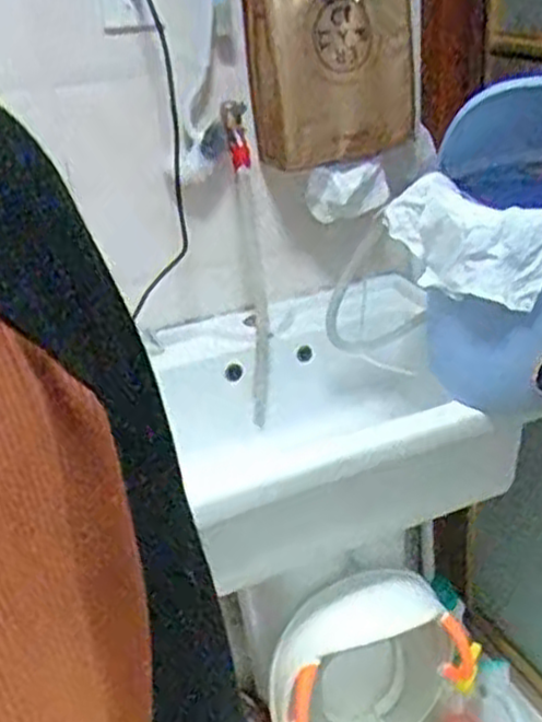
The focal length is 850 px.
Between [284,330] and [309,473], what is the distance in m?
0.312

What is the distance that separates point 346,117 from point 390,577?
0.668 m

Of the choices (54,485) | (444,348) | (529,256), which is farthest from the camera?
(444,348)

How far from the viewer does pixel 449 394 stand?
1.229m

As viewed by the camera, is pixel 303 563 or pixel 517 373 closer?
pixel 517 373

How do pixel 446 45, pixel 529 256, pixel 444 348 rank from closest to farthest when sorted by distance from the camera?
1. pixel 529 256
2. pixel 444 348
3. pixel 446 45

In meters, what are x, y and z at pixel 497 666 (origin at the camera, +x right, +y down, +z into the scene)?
(0.445, 0.599, 1.607)

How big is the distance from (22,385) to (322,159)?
3.555 ft

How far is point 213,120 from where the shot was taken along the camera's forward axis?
1290mm

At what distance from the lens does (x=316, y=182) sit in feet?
4.373

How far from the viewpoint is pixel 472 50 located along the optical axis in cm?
127.2

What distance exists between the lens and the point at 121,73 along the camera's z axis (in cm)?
122.8

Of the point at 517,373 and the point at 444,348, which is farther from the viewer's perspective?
the point at 444,348

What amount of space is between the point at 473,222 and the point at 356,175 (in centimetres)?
32.4

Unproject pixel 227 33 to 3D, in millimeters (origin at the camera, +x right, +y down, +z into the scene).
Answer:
(-61, -473, 1281)

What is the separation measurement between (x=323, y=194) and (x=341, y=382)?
1.082ft

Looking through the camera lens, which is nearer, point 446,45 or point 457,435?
point 457,435

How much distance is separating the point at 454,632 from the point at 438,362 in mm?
424

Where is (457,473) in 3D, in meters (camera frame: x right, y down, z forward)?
(0.255, 0.153, 1.144)

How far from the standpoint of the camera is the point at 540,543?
5.206ft

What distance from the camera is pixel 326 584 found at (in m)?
1.241

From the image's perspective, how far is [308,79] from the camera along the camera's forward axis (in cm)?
126.7

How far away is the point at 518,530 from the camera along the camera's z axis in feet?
5.288
